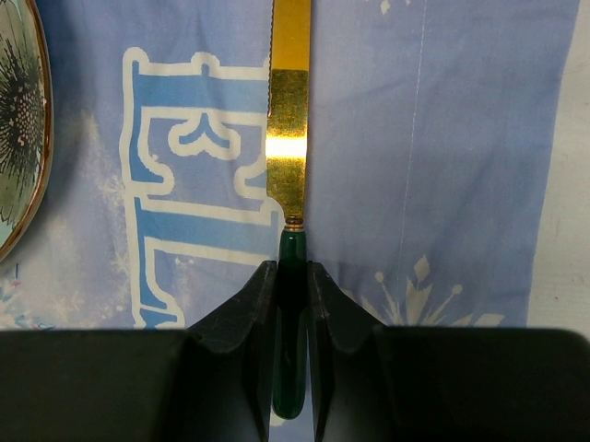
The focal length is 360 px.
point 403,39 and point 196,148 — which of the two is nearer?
point 403,39

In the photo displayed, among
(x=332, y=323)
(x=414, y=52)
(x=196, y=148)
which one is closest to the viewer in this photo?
(x=332, y=323)

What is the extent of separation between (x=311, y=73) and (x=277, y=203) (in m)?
0.053

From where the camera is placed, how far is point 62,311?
18.2 centimetres

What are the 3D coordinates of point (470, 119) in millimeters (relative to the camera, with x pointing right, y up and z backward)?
(67, 38, -135)

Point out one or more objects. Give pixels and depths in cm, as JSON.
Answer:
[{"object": "plate", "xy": [17, 119], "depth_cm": 16.9}, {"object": "green-handled gold metal knife", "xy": [289, 138], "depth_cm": 14.2}, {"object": "placemat", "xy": [442, 138], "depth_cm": 13.8}]

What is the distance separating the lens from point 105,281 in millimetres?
175

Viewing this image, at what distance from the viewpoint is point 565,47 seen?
0.417ft

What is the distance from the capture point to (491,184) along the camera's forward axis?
137 mm

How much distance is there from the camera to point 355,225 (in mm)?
148

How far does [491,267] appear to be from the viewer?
0.140 meters

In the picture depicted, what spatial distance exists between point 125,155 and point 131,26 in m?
0.055

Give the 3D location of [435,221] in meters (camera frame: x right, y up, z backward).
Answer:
(0.056, -0.001, -0.142)

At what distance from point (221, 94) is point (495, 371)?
144 millimetres

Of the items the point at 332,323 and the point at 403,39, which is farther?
the point at 403,39

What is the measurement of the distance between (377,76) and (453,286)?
0.088m

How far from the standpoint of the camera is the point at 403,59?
0.137 meters

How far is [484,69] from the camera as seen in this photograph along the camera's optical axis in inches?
5.20
